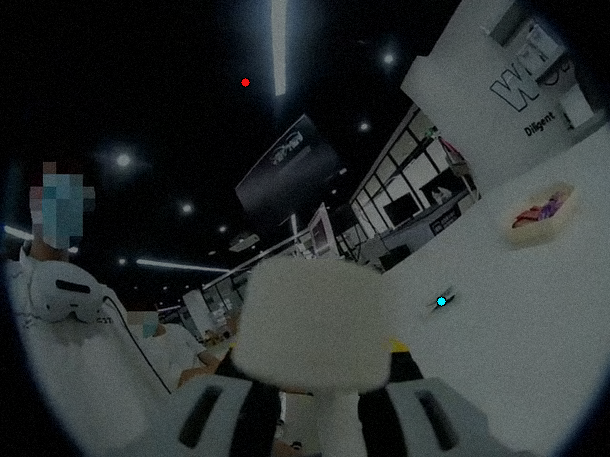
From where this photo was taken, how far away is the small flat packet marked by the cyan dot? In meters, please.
roughly 0.26 m
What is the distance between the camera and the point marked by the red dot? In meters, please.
roughly 1.66 m
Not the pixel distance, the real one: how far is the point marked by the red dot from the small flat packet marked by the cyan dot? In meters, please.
roughly 2.56 m
